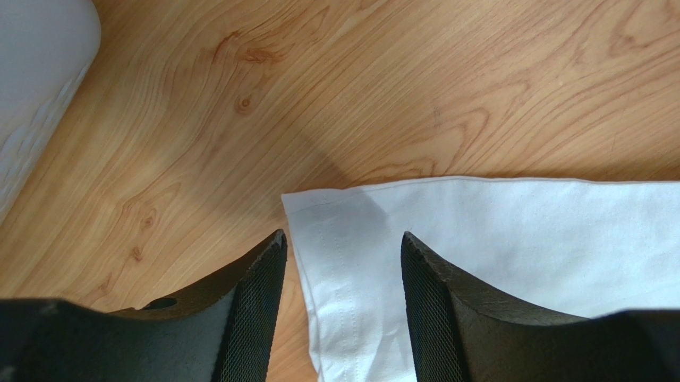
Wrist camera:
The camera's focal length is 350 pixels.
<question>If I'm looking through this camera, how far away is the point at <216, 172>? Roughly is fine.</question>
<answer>15 cm.</answer>
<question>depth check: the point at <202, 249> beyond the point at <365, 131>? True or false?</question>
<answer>True.</answer>
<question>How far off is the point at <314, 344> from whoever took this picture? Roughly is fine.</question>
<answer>20 cm.</answer>
